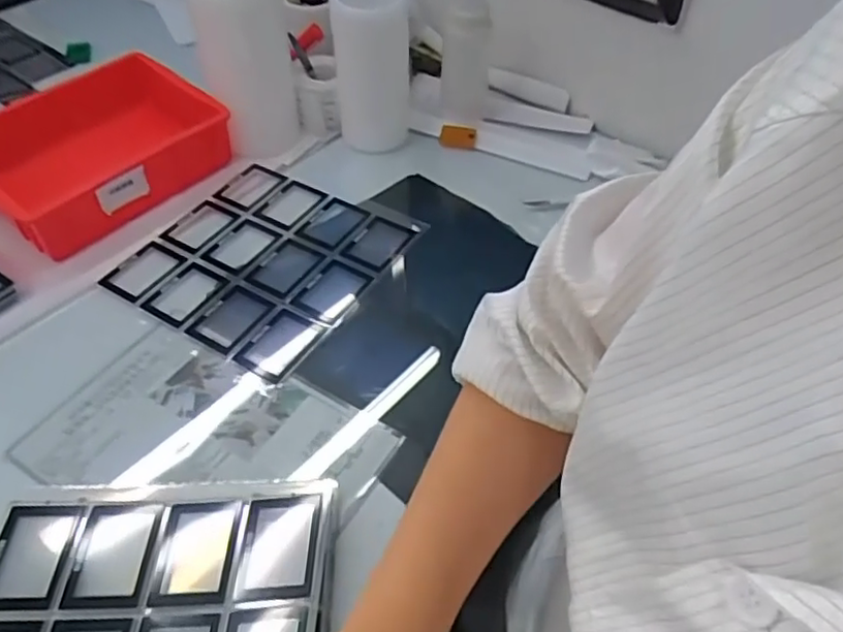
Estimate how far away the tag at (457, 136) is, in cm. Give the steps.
Opposite edges: (439, 135), (476, 139)
Actual size ≈ 5.3 cm
Apparent size = √((476 - 439)² + (139 - 135)²) = 37 px
Focal length ≈ 650 px
Depth = focal length · actual size / apparent size = 650 · 5.3 / 37 = 93.1 cm
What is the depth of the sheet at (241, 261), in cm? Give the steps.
Opposite edges: (100, 284), (422, 229)
Actual size ≈ 39.1 cm
Apparent size = √((422 - 100)² + (284 - 229)²) = 327 px
Depth = focal length · actual size / apparent size = 650 · 39.1 / 327 = 77.7 cm
